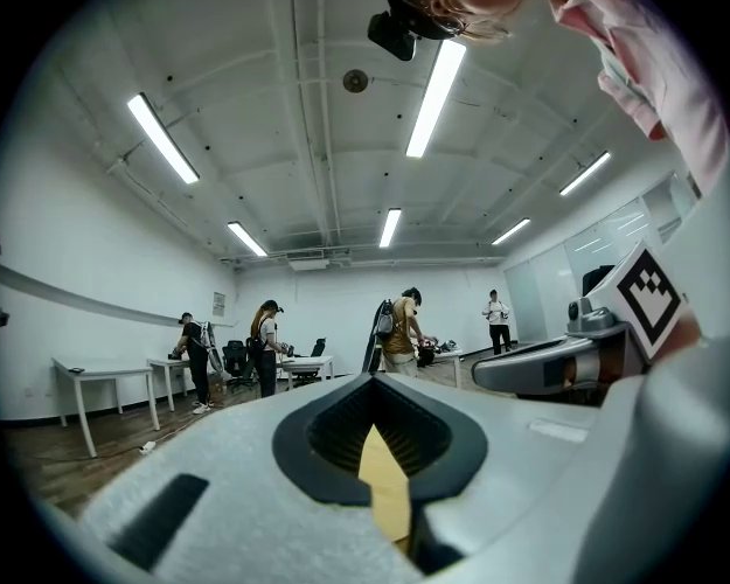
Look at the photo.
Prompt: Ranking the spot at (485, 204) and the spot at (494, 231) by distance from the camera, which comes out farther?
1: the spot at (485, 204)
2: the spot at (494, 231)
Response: 2

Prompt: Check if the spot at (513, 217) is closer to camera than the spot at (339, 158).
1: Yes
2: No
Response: 2

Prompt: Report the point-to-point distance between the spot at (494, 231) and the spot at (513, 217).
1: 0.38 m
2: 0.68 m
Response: 2

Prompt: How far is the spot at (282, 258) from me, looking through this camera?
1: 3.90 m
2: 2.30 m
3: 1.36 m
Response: 1

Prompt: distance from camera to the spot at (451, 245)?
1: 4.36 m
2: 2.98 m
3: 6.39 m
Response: 1

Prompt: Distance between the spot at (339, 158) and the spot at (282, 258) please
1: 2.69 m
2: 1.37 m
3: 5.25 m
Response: 1

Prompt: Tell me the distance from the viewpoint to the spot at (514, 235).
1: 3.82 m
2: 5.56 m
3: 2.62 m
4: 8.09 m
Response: 1

